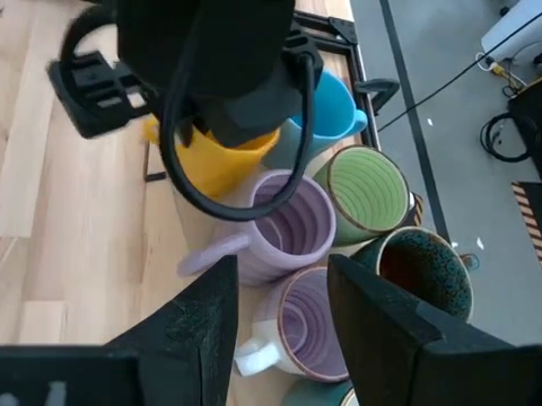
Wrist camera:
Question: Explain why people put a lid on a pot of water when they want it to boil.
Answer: A lid traps heat and steam, so the water comes to the boil faster.

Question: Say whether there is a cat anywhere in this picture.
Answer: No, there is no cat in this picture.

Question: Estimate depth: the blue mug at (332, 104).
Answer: approximately 402mm

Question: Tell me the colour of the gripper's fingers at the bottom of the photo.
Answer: The gripper's fingers are black.

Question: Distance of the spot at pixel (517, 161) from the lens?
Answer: approximately 2165mm

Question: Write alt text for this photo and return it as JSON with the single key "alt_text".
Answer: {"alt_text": "View past black gripper fingers of a cluster of colourful mugs at the edge of a light wooden surface, with a grey floor beyond."}

